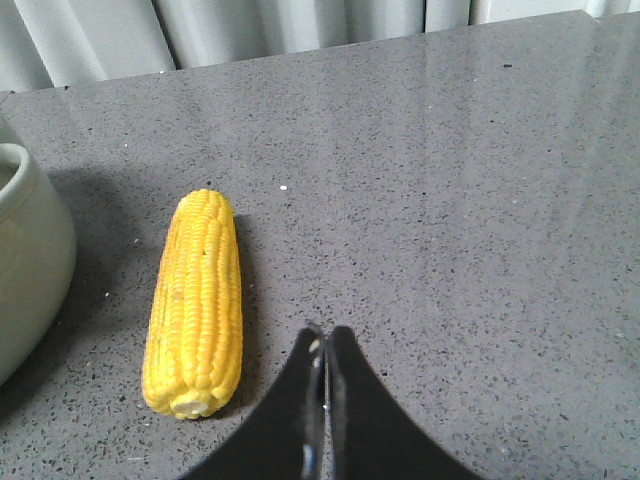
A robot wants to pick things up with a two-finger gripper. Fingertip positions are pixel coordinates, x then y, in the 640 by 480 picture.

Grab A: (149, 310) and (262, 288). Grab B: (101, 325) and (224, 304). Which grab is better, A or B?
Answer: A

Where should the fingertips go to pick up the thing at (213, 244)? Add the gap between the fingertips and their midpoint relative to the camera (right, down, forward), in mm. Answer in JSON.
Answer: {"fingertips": [[145, 311], [266, 286]], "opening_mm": 75, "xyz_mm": [-73, 43, 304]}

